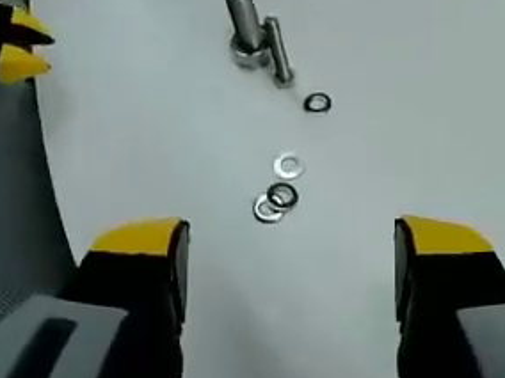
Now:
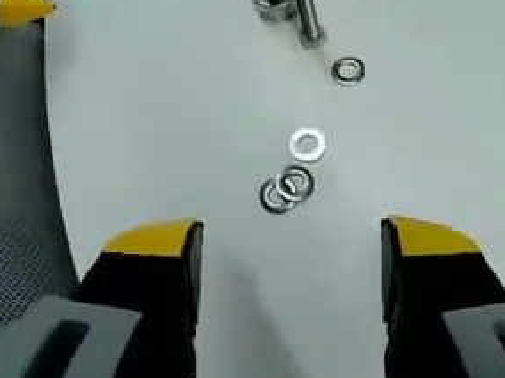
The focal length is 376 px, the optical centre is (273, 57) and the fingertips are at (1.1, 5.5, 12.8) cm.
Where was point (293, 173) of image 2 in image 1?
[279, 189]
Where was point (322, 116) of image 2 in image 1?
[299, 143]
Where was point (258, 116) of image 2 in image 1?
[244, 146]
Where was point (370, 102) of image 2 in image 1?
[343, 129]
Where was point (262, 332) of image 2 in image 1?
[253, 336]
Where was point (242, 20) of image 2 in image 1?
[221, 69]
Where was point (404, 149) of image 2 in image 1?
[372, 163]
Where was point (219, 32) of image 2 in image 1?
[203, 81]
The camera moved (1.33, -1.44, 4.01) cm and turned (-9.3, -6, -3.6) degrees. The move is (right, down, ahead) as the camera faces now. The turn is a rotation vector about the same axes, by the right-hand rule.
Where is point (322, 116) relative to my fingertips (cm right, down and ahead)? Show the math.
Same point in image 1: (299, 143)
Lens distortion: small
Without the rotation = (299, 143) rotated by (9.3, 6, 3.6) degrees = (334, 84)
Parallax in y = 84 - 116 = -32 px
Pixels from centre = 84 - 57 = 27 px
Depth = (focal length * move down - pixels from centre * move ahead) / parallax = (376 * (-1.44) - 27 * 4.01) / (-32) = (-541.44 - 108.27) / (-32) = -649.71 / (-32) = 20.3 cm
Right of the camera = (x - centre x) * depth / focal length = (322 - 273) * 20.3 / 376 = 2.6 cm
Down from the camera = (y - centre y) * depth / focal length = (116 - 57) * 20.3 / 376 = 3.2 cm
Offset = (right, down, depth) - fingertips = (2.6, 3.2, 20.3) - (1.1, 5.5, 12.8) = (1.5, -2.3, 7.5) cm
Is that point where the fingertips would close? no
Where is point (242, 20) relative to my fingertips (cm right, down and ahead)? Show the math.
Same point in image 1: (221, 69)
Lens distortion: small
Without the rotation = (221, 69) rotated by (9.3, 6, 3.6) degrees = (262, 6)
Parallax in x = 262 - 242 = 20 px
Pixels from centre = 262 - 273 = -11 px
Depth = (focal length * move right - pixels from centre * move ahead) / parallax = (376 * 1.33 - (-11) * 4.01) / 20 = (500.08 - (-44.11)) / 20 = 544.19 / 20 = 27.2 cm
Right of the camera = (x - centre x) * depth / focal length = (242 - 273) * 27.2 / 376 = -2.2 cm
Down from the camera = (y - centre y) * depth / focal length = (20 - 57) * 27.2 / 376 = -2.7 cm
Offset = (right, down, depth) - fingertips = (-2.2, -2.7, 27.2) - (1.1, 5.5, 12.8) = (-3.3, -8.2, 14.4) cm
Is that point where the fingertips would close? no
